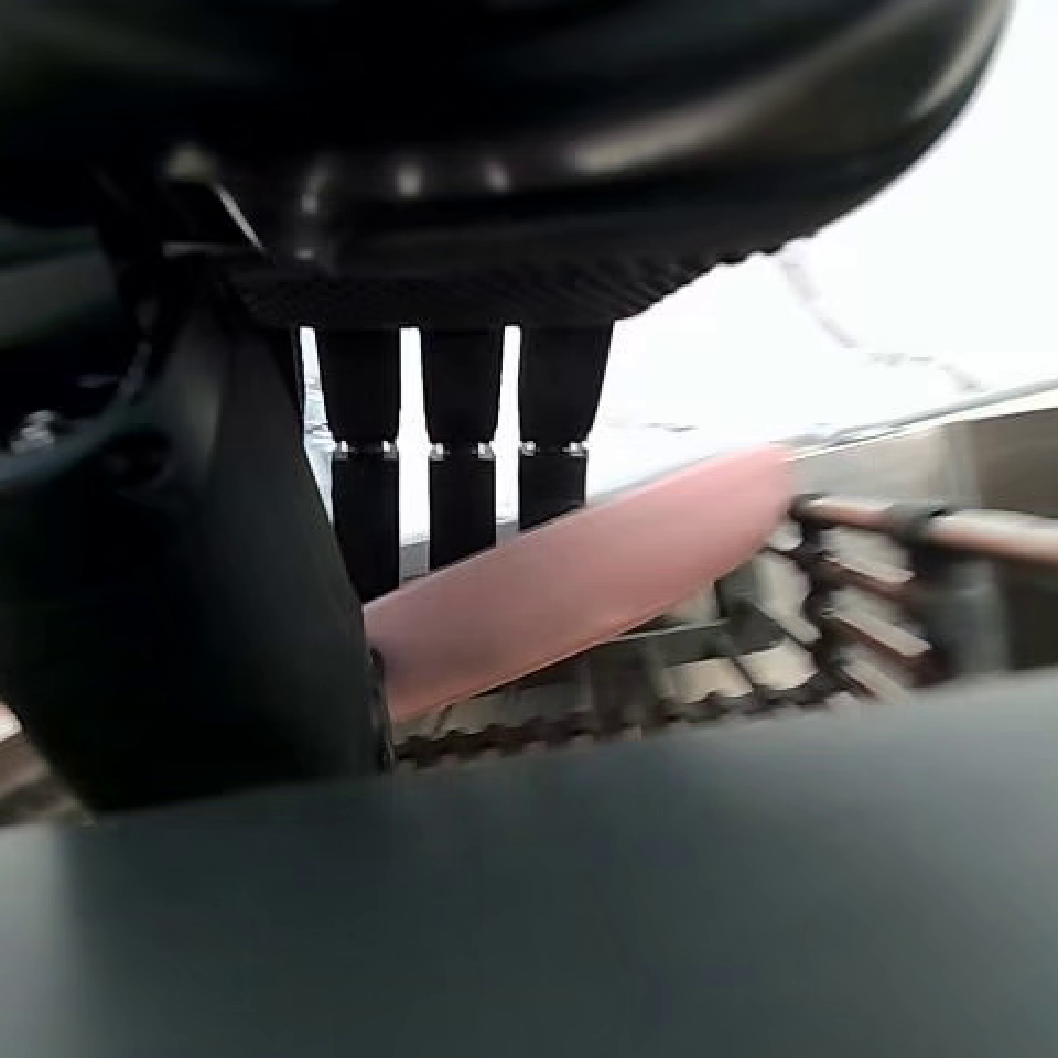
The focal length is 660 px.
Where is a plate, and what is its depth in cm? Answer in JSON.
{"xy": [589, 578], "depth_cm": 12.3}
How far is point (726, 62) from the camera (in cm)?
4.3
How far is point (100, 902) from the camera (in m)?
0.046
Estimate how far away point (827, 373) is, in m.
0.415
